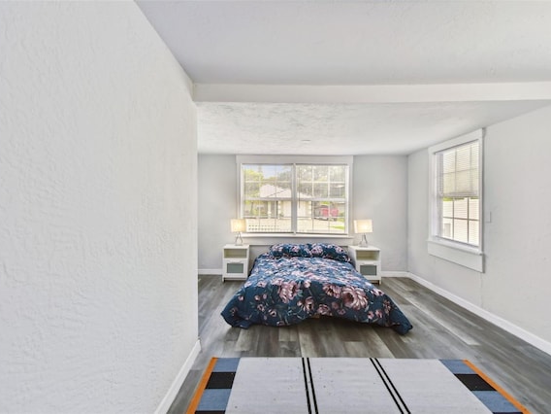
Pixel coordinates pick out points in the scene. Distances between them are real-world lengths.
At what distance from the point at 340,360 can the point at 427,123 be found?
257cm

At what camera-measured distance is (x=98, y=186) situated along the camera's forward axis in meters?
1.07

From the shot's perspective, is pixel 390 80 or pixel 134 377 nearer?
pixel 134 377

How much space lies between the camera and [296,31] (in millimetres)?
1539

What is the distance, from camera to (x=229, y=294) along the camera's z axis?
390cm

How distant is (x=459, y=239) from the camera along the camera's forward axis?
3.64 m

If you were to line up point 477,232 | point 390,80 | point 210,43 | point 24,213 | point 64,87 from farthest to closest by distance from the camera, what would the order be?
point 477,232 → point 390,80 → point 210,43 → point 64,87 → point 24,213

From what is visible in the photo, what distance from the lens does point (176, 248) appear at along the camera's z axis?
1900 millimetres

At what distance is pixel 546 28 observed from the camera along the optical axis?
149 centimetres

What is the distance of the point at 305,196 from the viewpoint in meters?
5.08

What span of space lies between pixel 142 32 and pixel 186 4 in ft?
0.88

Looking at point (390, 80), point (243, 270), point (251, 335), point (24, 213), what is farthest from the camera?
point (243, 270)

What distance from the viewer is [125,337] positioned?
127cm

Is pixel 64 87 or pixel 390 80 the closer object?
pixel 64 87

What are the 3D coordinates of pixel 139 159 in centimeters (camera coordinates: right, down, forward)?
(-68, -23, 138)

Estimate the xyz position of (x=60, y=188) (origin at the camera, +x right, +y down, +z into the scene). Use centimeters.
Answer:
(-68, -6, 88)

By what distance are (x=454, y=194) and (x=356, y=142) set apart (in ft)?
4.98

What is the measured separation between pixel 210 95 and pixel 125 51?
3.44 feet

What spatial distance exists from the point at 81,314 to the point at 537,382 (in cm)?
292

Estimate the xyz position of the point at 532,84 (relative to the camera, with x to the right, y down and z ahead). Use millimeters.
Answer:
(2082, -994, 2178)

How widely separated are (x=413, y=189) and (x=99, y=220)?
478 cm

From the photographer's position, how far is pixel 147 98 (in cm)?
146
